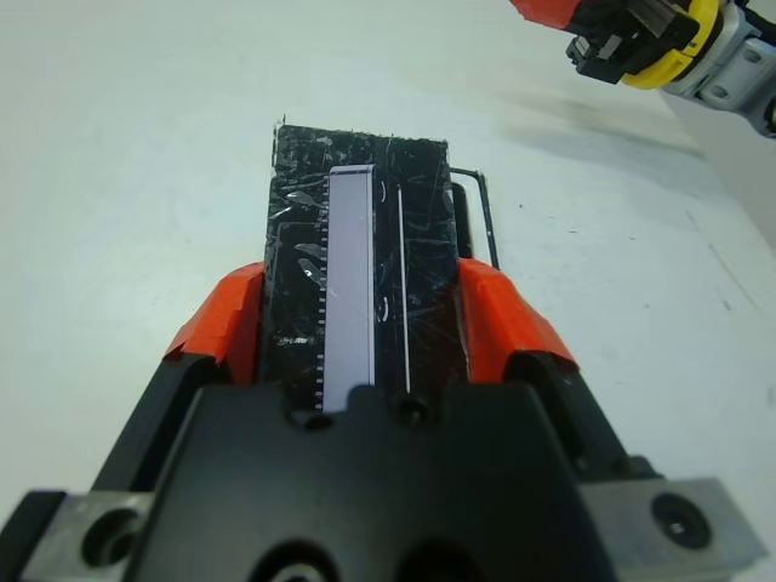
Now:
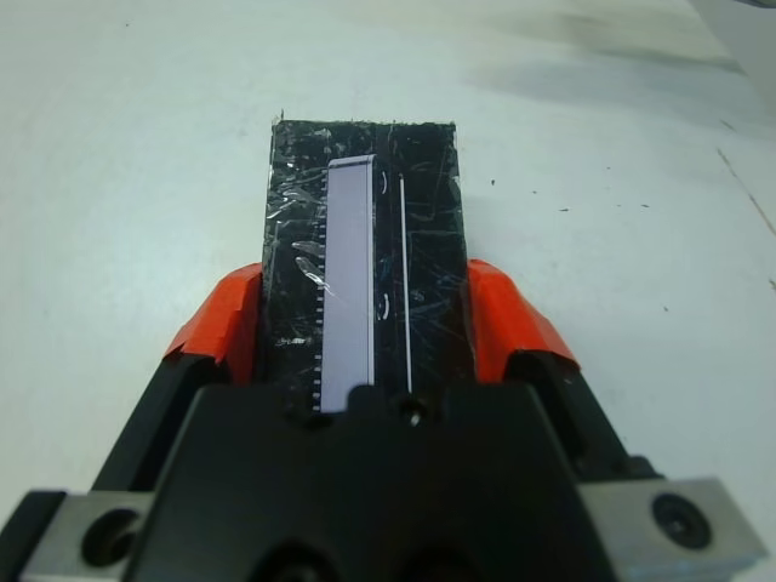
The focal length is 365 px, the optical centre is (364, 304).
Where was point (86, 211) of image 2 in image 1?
[227, 185]
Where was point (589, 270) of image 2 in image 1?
[586, 270]
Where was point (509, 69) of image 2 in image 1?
[532, 139]
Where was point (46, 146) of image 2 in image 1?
[194, 139]
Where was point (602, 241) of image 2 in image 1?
[595, 254]
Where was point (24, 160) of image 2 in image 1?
[178, 145]
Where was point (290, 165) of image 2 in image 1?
moved
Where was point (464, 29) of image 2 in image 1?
[500, 110]
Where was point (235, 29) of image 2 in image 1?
[333, 86]
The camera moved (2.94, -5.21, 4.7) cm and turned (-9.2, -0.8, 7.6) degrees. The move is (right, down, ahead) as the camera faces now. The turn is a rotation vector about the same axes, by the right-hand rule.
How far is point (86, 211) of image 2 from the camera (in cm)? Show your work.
In image 1: (227, 185)
Lens distortion: small
Without the rotation = (227, 185) rotated by (9.2, 0.8, -7.6) degrees = (205, 138)
Parallax in x = 205 − 86 = 119 px
Pixels from centre = 205 − 364 = -159 px
Depth = (focal length × move right − pixels from centre × move ahead) ÷ parallax = (365 × 2.94 − (-159) × 4.7) ÷ 119 = (1073.1 − (-747.3)) ÷ 119 = 1820.4 ÷ 119 = 15.3 cm
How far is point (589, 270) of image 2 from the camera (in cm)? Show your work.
In image 1: (586, 270)
Lens distortion: small
Without the rotation = (586, 270) rotated by (9.2, 0.8, -7.6) degrees = (590, 178)
Parallax in y = 178 − 270 = -92 px
Pixels from centre = 178 − 304 = -126 px
Depth = (focal length × move down − pixels from centre × move ahead) ÷ parallax = (365 × (-5.21) − (-126) × 4.7) ÷ (-92) = (-1901.65 − (-592.2)) ÷ (-92) = -1309.45 ÷ (-92) = 14.2 cm
